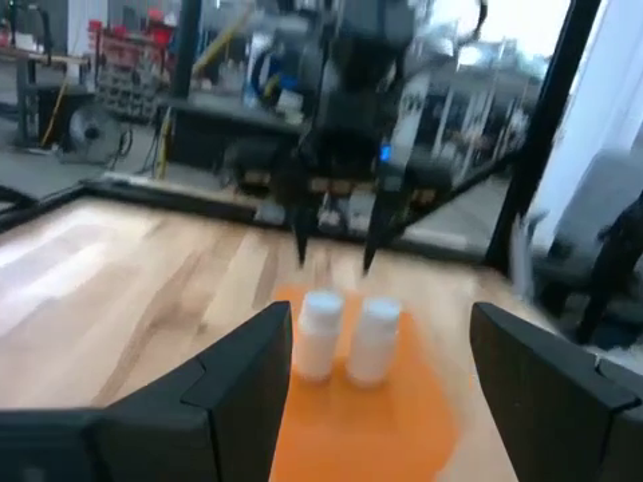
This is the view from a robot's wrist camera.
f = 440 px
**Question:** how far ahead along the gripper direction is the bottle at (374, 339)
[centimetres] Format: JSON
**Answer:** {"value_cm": 25}

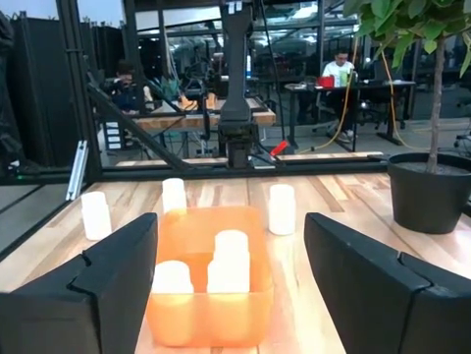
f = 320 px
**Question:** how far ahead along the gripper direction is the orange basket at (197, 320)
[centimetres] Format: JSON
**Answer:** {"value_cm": 13}

